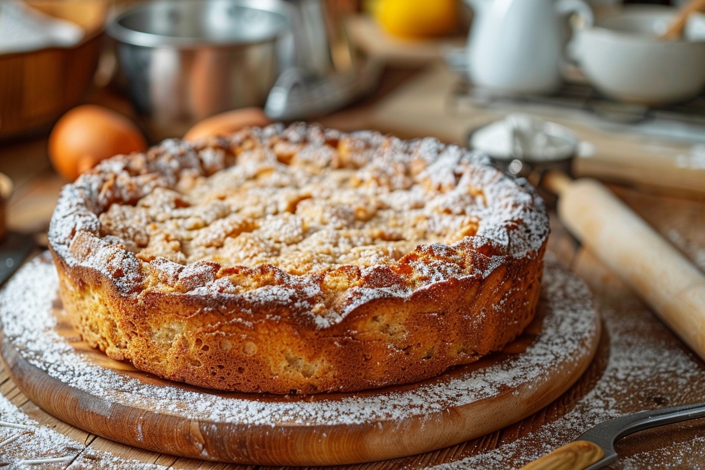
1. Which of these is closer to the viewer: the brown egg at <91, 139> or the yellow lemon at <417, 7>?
brown egg
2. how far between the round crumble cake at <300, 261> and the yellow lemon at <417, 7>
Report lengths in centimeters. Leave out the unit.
55.8
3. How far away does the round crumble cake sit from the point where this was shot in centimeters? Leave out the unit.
60.9
